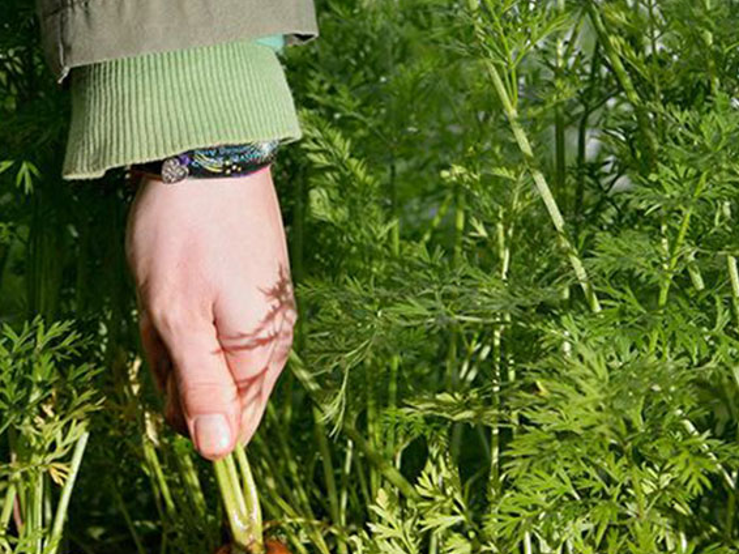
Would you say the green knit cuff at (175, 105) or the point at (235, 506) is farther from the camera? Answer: the point at (235, 506)
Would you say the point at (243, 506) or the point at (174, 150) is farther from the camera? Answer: the point at (243, 506)
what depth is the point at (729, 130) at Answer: 114.1 cm
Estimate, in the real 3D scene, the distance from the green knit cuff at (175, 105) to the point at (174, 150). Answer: 2.5 cm
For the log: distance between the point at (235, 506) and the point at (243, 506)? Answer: 0.7 cm
